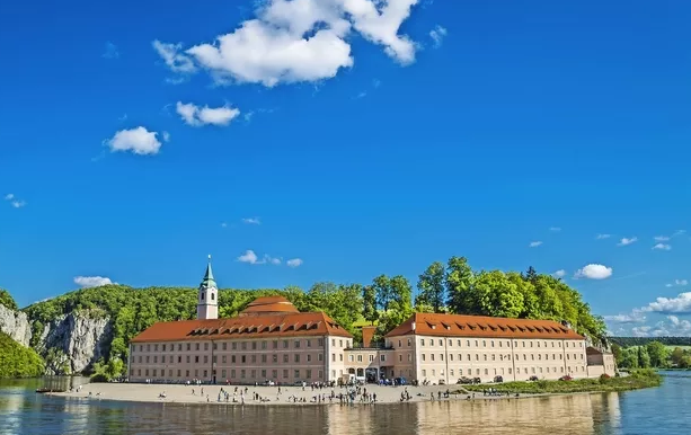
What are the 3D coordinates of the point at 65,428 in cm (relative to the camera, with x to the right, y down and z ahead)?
(-2168, 1644, 4946)

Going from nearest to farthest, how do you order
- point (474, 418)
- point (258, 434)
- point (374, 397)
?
1. point (258, 434)
2. point (474, 418)
3. point (374, 397)

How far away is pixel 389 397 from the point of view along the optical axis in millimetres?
73419

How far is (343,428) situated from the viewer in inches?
1917

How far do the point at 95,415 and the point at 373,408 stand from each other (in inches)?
1049

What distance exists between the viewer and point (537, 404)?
7225cm

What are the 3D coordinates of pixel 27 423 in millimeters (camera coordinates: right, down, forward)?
(-26569, 17247, 53186)

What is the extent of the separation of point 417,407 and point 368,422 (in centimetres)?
1381

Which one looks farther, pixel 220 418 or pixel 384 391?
pixel 384 391

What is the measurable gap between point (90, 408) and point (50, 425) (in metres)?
15.7

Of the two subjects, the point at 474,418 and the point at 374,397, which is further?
the point at 374,397

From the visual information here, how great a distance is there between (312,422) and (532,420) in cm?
1872

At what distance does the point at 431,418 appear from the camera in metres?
55.6

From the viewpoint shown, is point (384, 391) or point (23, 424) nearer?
point (23, 424)

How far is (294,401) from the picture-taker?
7066 cm

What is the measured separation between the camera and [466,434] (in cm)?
4645

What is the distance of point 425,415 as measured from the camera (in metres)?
58.2

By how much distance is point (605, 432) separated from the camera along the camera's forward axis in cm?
4963

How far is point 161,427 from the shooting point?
163 ft

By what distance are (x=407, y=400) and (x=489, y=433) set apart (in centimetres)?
2490

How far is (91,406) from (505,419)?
144 feet

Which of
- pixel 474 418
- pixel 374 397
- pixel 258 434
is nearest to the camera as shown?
pixel 258 434

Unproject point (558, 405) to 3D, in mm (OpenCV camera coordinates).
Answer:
(23219, 20566, 71576)
